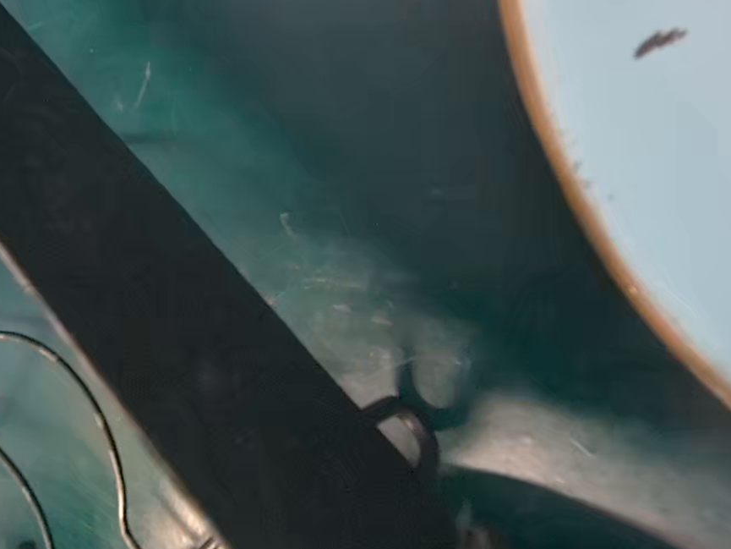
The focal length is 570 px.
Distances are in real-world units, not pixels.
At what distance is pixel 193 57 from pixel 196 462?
0.09 metres

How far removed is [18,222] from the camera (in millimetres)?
74

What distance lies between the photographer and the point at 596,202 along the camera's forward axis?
89 mm

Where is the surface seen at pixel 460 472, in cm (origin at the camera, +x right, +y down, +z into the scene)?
(1.9, 3.9, 13.1)

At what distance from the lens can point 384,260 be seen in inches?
4.97

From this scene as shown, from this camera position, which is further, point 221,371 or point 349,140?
point 349,140

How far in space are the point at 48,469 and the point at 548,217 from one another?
0.534 ft

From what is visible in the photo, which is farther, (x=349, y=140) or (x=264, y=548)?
(x=349, y=140)

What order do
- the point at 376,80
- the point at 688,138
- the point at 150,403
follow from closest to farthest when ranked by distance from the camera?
the point at 150,403 < the point at 688,138 < the point at 376,80

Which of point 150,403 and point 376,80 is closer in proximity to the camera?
point 150,403

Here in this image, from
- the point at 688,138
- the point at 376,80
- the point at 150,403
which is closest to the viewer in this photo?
the point at 150,403

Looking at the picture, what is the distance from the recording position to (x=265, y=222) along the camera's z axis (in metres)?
0.13

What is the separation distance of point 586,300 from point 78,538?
162 millimetres

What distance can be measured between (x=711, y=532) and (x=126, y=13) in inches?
6.28

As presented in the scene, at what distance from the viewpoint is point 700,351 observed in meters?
0.09

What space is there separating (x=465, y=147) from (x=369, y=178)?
0.02 meters

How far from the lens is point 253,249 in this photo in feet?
0.44

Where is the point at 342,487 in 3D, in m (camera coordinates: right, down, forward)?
(-0.004, 0.030, 0.089)

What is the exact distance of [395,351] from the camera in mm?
130

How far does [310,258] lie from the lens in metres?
0.13

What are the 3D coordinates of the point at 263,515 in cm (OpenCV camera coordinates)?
(-1.4, 3.0, 7.5)

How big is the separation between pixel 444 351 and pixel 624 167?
0.167 feet

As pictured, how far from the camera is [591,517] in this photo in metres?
0.13
